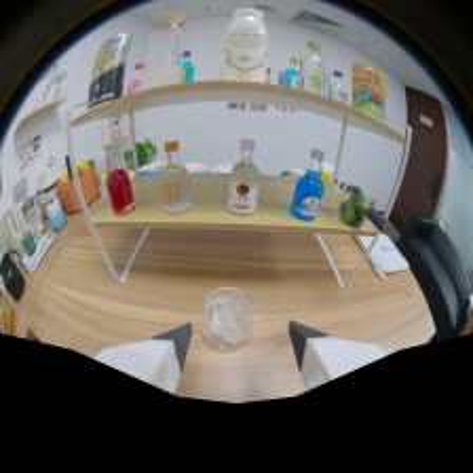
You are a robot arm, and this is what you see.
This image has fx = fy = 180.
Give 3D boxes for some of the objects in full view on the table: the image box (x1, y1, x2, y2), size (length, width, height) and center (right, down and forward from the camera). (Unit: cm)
- clear glass with ice: [201, 287, 251, 353], [7.4, 6.9, 7.6], [-1.3, 12.7, 24.8] cm

